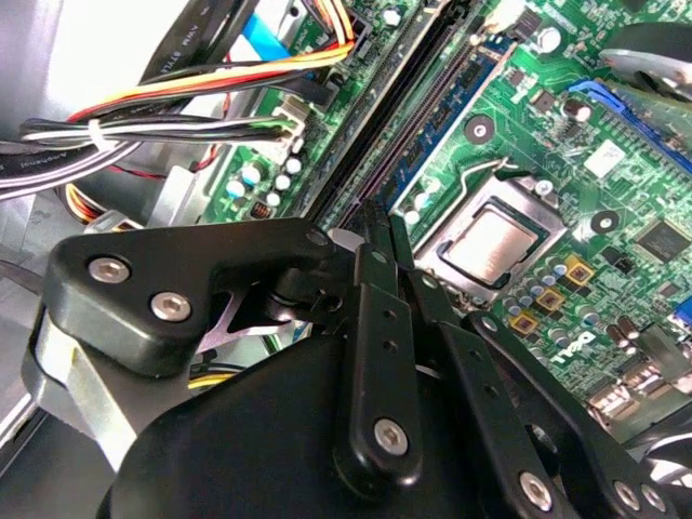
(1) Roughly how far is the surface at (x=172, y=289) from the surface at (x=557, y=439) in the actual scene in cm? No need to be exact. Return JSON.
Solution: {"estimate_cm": 9}
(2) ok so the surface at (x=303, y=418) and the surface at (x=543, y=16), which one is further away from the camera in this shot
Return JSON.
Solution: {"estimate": "surface at (x=543, y=16)"}
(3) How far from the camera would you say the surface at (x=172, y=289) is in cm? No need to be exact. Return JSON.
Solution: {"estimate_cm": 8}
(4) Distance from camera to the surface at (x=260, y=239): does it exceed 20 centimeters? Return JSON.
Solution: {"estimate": false}
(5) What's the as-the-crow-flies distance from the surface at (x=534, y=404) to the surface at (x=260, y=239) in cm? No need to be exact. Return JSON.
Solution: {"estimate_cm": 8}
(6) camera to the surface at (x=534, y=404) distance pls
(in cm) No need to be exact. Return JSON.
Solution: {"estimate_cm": 10}
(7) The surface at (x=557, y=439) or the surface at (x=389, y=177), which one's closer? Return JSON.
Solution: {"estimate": "surface at (x=557, y=439)"}
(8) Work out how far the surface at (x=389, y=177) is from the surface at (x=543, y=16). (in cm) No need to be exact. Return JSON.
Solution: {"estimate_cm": 8}
